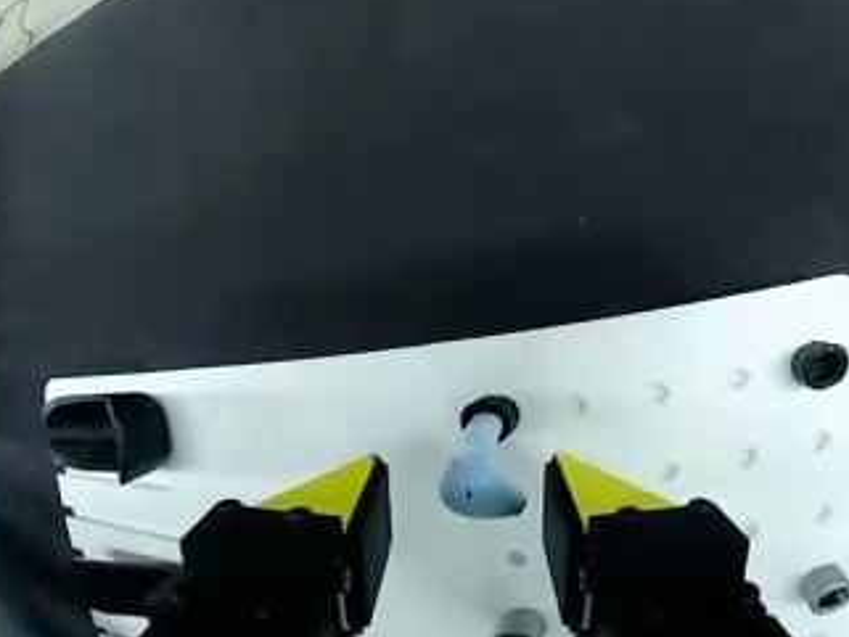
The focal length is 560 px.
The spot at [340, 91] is 0.0cm above the table.
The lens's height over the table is 14.3cm.
